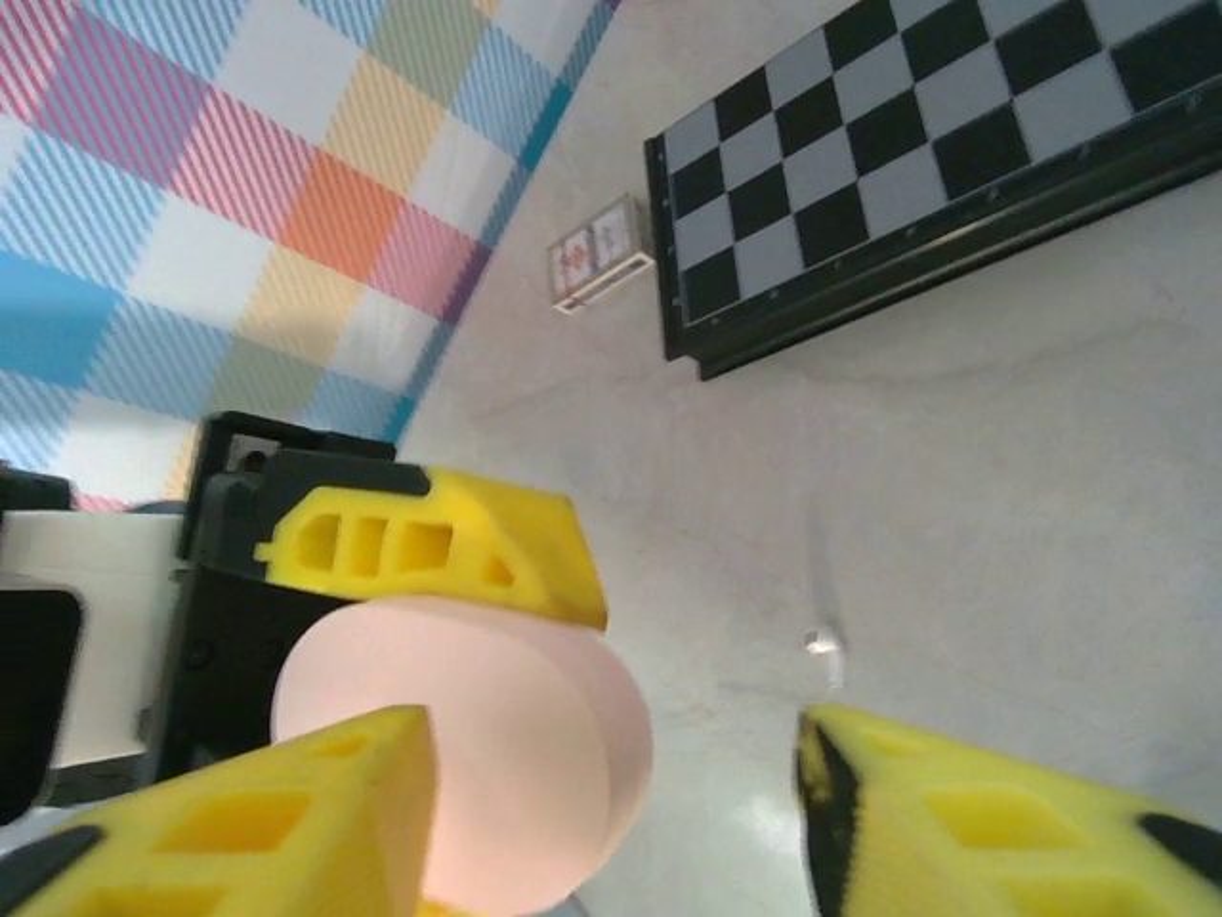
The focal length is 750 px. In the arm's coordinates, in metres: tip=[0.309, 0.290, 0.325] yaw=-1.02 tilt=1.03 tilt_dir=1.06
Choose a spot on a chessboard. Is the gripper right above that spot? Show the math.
Chessboard: pixel (927, 138)
Where the gripper would land: (1077, 755)
Offset right in the picture: about 0.004 m
Offset up in the picture: about 0.299 m
Picture right, in the arm's axes = (cos(yaw), sin(yaw)) = (cos(-1.02), sin(-1.02)) = (0.523, -0.852)
Picture up, in the arm's axes = (-sin(yaw), cos(yaw)) = (0.852, 0.523)
Move = offset right * picture right + offset up * picture up = 0.004 * (0.523, -0.852) + 0.299 * (0.852, 0.523) = (0.257, 0.153) m
Goal = tip + move = (0.309, 0.290) + (0.257, 0.153) = (0.566, 0.443) m
Length of the move = sqrt(0.257^2 + 0.153^2) = 0.299 m
Lined up (within 0.02 m)? 0.299 >= 0.02, so no
